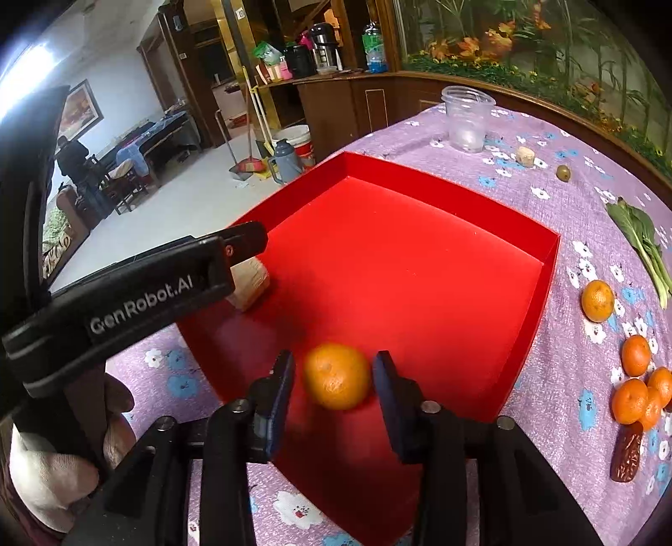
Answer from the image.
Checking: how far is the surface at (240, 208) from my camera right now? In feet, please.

about 6 ft

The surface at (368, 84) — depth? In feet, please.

about 3 ft

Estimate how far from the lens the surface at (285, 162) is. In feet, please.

about 5 ft

